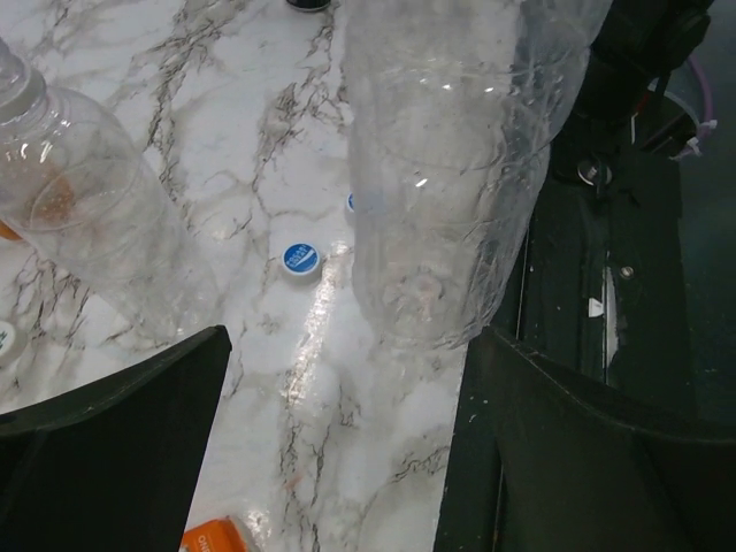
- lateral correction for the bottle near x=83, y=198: 4.4 inches left.
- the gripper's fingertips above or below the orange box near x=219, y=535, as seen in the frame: Above.
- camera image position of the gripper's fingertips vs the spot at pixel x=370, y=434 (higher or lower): Higher.
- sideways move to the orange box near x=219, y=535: 3.0 inches left.
